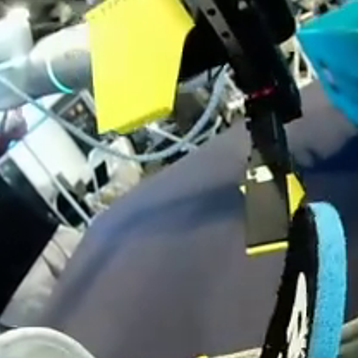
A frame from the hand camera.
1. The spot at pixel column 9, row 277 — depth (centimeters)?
It's roughly 94.5cm from the lens.
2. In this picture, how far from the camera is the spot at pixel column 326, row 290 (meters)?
0.065m, roughly.
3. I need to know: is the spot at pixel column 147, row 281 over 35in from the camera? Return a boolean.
False
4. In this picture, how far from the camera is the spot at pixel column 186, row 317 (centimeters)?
The spot at pixel column 186, row 317 sits about 33.3cm away.
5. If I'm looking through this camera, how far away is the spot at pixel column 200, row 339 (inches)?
Somewhere near 11.5in.
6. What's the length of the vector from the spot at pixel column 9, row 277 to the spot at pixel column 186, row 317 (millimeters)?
About 806mm, straight-line.
